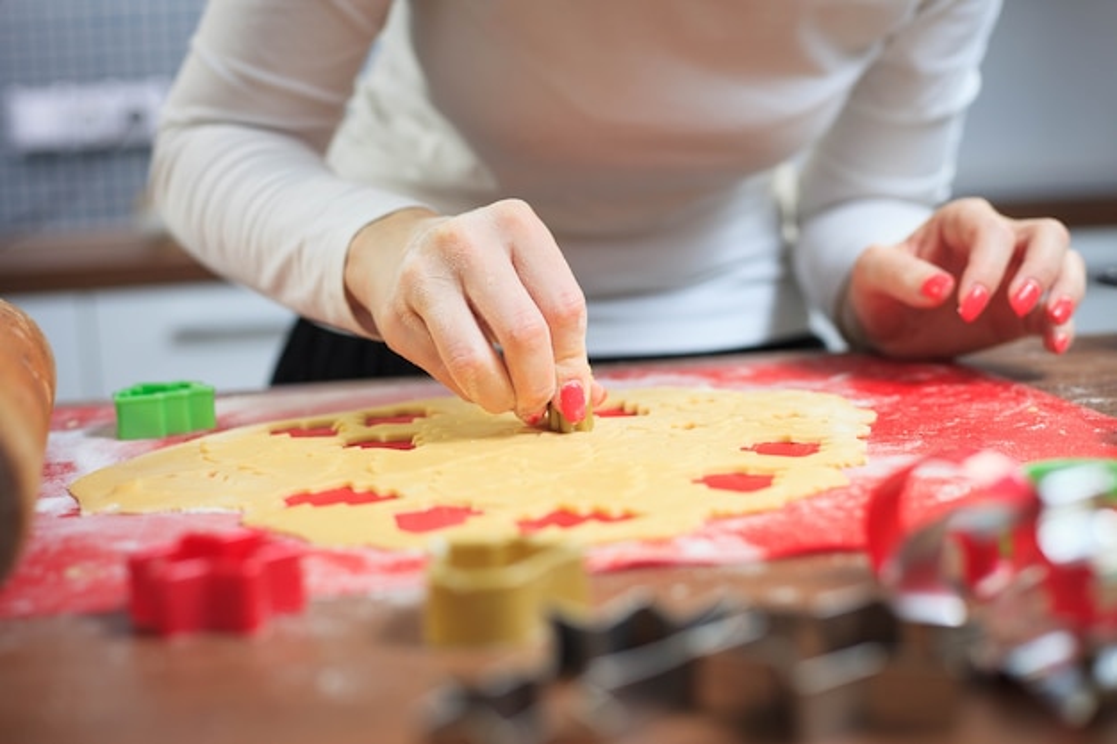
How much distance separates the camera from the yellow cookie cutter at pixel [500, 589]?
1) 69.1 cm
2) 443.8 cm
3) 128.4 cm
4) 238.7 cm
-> 1)
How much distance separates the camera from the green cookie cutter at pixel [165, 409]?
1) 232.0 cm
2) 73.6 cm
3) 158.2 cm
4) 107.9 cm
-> 4)
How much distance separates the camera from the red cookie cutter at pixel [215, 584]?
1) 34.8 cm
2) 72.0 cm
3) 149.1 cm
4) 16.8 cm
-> 2)
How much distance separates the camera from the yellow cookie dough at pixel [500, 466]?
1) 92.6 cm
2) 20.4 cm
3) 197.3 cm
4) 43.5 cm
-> 1)
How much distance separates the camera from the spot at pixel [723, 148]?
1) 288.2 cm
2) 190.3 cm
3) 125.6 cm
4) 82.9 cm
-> 3)
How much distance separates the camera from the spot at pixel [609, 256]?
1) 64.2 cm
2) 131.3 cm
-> 2)
